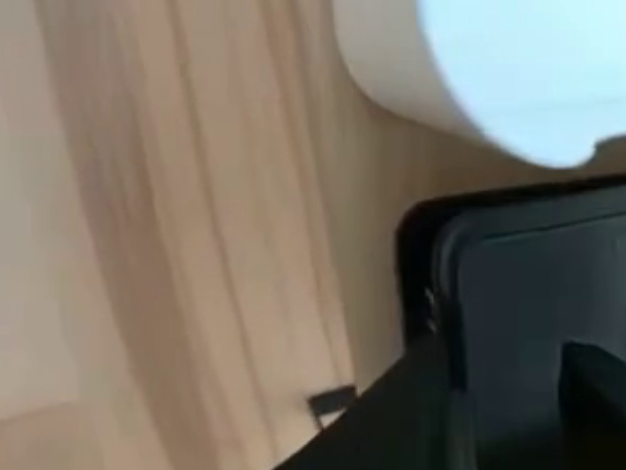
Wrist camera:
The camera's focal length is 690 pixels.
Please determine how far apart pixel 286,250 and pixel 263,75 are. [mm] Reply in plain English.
Pixel 286,250 and pixel 263,75 are 80 mm apart.
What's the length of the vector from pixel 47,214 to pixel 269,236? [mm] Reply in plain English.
The actual distance between pixel 47,214 and pixel 269,236 is close to 90 mm.
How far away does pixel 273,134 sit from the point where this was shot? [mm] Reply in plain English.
Pixel 273,134 sits 319 mm from the camera.
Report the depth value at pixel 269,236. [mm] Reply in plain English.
The z-distance from the camera to pixel 269,236 is 326 mm.
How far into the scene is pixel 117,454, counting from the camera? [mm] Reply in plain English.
Pixel 117,454 is at a depth of 326 mm.
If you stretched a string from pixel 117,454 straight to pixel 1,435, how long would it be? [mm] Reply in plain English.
Between pixel 117,454 and pixel 1,435, the distance is 47 mm.
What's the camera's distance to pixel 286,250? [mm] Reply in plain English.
Pixel 286,250 lies at roughly 329 mm from the camera.
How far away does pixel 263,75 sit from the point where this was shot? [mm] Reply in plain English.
From the viewpoint of this photo, pixel 263,75 is 315 mm away.
